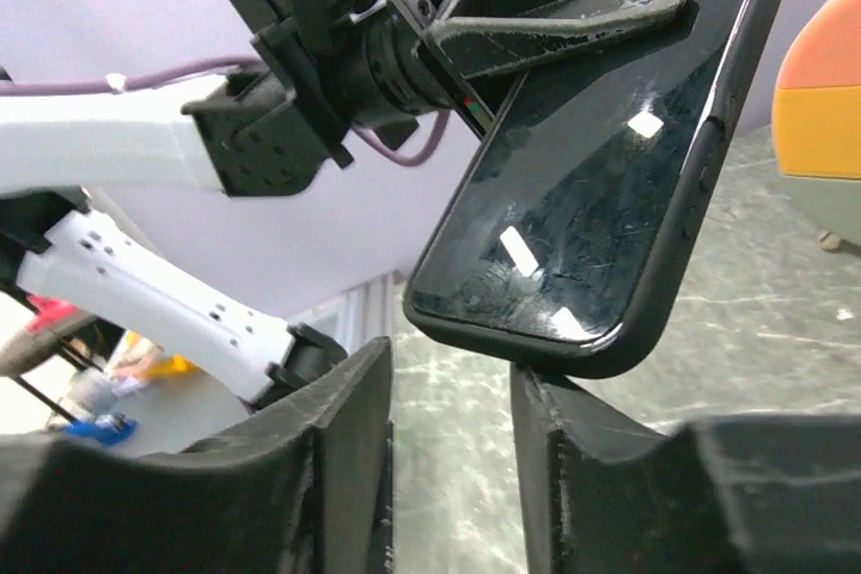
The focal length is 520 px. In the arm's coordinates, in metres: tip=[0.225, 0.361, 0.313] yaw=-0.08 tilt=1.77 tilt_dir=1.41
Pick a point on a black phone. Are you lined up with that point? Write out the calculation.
Black phone: pixel (545, 281)
Going straight down, the gripper lands at: (452, 349)
Error right in the image ~ 0.035 m
Error up in the image ~ -0.016 m, ignoring height (the point only appears above the landing spot because of the viewpoint)
Image right, in the arm's axes = (cos(yaw), sin(yaw)) = (cos(-0.08), sin(-0.08)) = (0.997, -0.080)
Image up, in the arm's axes = (-sin(yaw), cos(yaw)) = (0.080, 0.997)
Move = error right * image right + error up * image up = 0.035 * (0.997, -0.080) + (-0.016) * (0.080, 0.997) = (0.034, -0.019) m
Target = tip + move = (0.225, 0.361) + (0.034, -0.019) = (0.259, 0.342) m
Length of the move = sqrt(0.034**2 + (-0.019)**2) = 0.039 m
Lined up (within 0.02 m)? 0.039 >= 0.02, so no
